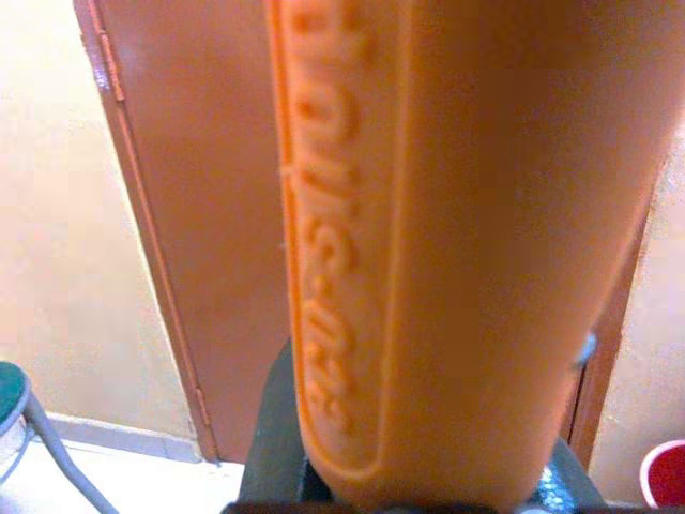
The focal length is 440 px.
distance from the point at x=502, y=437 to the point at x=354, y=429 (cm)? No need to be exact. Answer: 2 cm
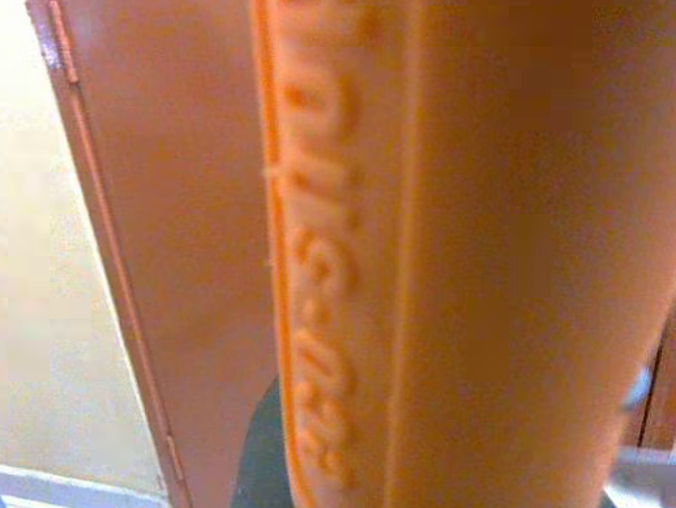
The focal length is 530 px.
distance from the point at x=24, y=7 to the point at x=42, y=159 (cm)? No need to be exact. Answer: 22 cm
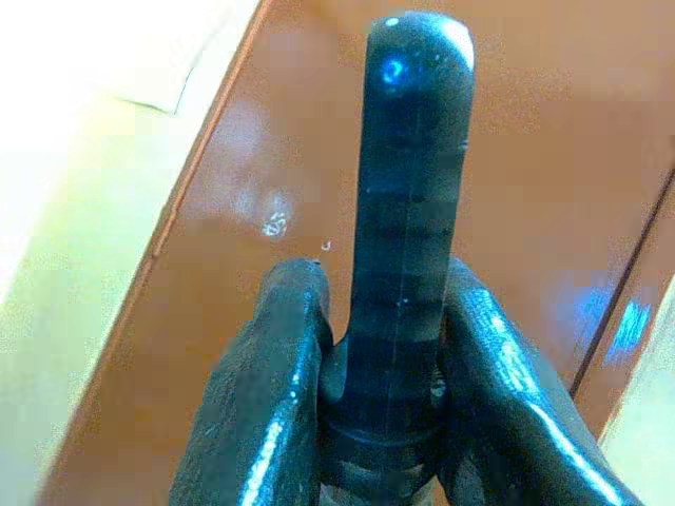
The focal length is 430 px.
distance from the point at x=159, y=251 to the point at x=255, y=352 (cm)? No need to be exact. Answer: 86 cm
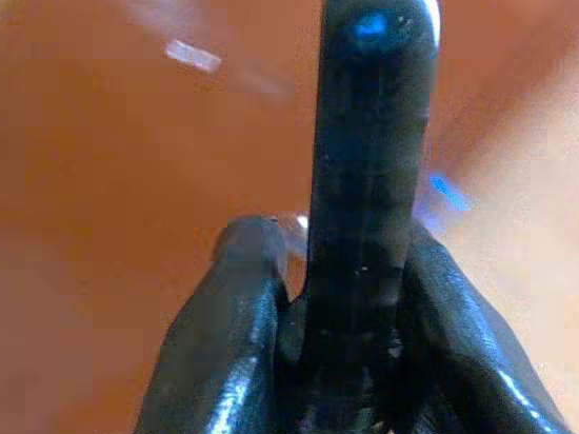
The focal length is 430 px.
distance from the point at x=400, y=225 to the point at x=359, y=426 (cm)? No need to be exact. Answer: 3 cm
